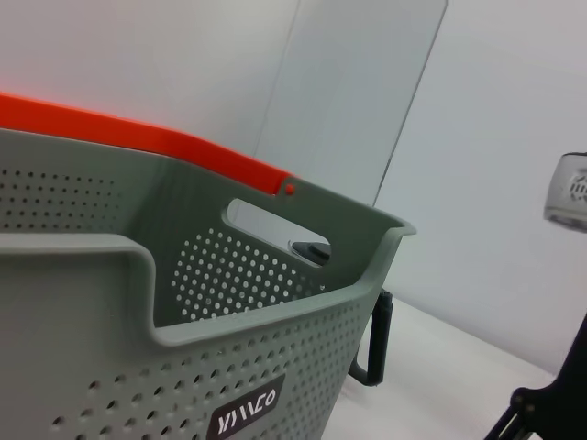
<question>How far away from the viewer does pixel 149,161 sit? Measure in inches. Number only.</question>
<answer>19.3</answer>
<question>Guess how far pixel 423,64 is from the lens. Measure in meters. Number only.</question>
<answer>0.919</answer>
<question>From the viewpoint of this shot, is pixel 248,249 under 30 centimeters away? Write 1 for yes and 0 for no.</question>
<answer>0</answer>
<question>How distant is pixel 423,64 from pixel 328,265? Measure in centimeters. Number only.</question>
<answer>58.9</answer>
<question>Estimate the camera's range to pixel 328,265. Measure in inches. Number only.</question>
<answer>17.5</answer>
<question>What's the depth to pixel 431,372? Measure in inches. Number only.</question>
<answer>26.6</answer>
